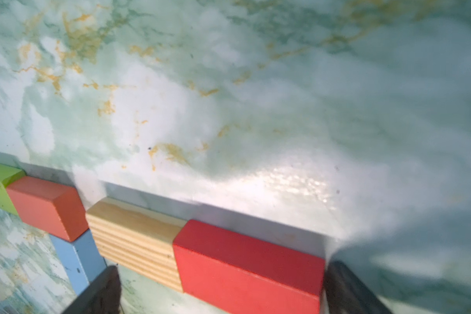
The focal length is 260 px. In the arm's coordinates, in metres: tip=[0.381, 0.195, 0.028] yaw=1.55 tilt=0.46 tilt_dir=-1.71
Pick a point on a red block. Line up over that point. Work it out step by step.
Red block: pixel (246, 278)
Spot straight below the gripper: (225, 268)
Offset right in the image ≈ 0.008 m
Offset up in the image ≈ -0.001 m
Image right, in the arm's axes = (cos(yaw), sin(yaw)) = (cos(1.55), sin(1.55)) = (0.021, 1.000)
Image up, in the arm's axes = (-sin(yaw), cos(yaw)) = (-1.000, 0.021)
Move = offset right × image right + offset up × image up = 0.008 × (0.021, 1.000) + (-0.001) × (-1.000, 0.021) = (0.001, 0.008) m
Target = tip + move = (0.381, 0.195) + (0.001, 0.008) = (0.382, 0.203) m
Distance to move = √(0.001² + 0.008²) = 0.008 m
Lined up before the move (within 0.02 m)? 0.008 < 0.02, so yes
